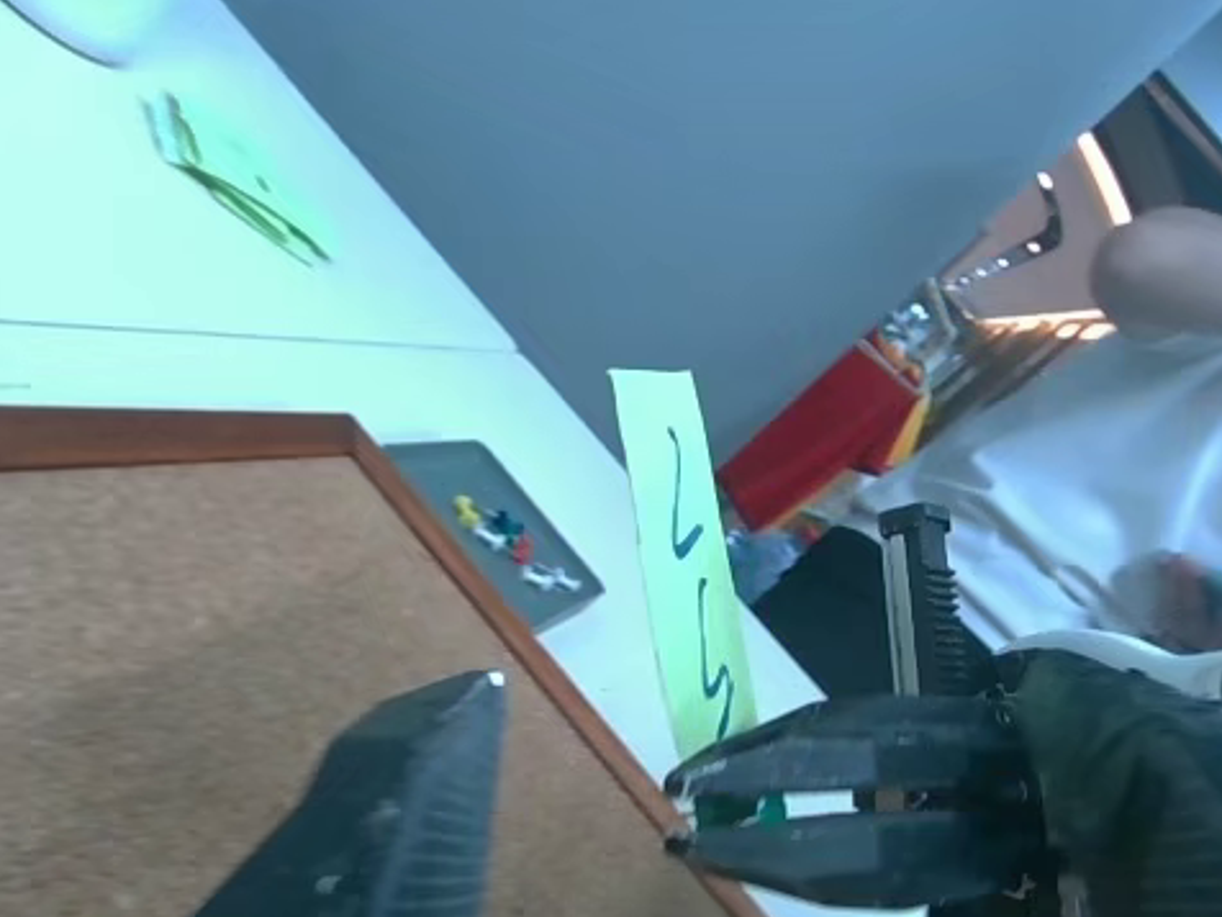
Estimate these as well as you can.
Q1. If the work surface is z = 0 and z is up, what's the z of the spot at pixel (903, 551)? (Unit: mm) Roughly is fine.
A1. 139

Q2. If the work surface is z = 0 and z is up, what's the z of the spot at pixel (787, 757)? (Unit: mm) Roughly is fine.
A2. 125

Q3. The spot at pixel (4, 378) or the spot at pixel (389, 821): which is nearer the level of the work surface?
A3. spot at pixel (4, 378)

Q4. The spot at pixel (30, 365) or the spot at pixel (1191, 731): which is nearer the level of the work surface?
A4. spot at pixel (30, 365)

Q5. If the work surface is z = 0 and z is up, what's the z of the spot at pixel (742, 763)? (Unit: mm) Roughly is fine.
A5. 121

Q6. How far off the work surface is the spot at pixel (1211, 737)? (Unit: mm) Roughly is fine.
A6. 165

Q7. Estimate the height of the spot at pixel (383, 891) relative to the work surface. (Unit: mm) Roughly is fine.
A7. 120

